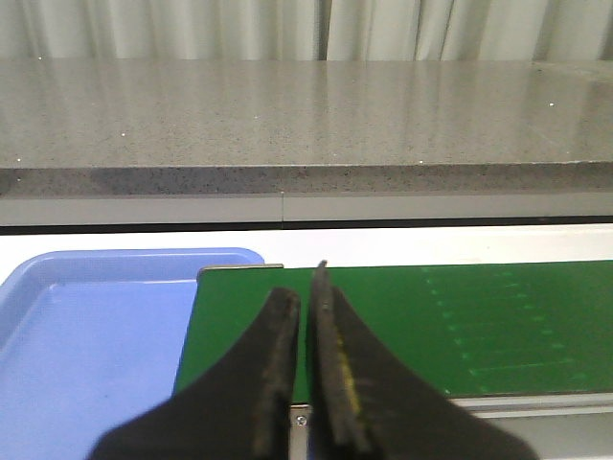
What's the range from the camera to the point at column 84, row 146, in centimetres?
64.3 centimetres

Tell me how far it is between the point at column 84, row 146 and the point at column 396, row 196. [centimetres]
42.5 centimetres

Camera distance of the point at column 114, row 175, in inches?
23.1 inches

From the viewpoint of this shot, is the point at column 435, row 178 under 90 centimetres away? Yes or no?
yes

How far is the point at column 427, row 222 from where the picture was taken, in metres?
0.643 metres

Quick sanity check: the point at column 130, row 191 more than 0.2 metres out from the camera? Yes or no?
yes

